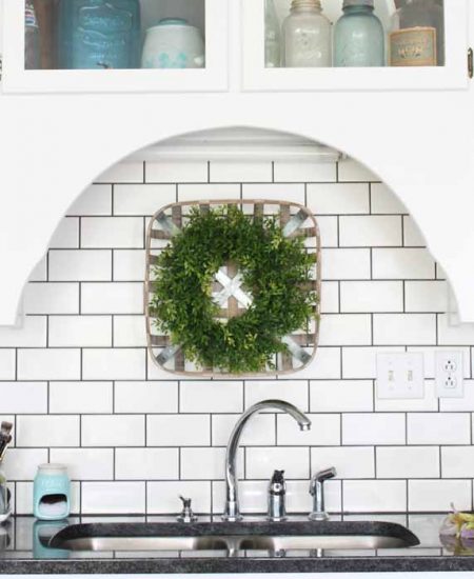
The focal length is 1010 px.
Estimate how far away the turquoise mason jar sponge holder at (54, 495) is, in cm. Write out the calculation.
Opposite edges: (51, 464), (51, 520)
True size: about 12.8 cm
Size in the image = 520 - 464 = 56 px
Depth = focal length * true size / size in the image = 1010 * 12.8 / 56 = 230.9 cm
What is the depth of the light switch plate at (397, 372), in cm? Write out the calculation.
Opposite edges: (376, 374), (423, 374)
True size: about 11.3 cm
Size in the image = 423 - 376 = 47 px
Depth = focal length * true size / size in the image = 1010 * 11.3 / 47 = 242.8 cm
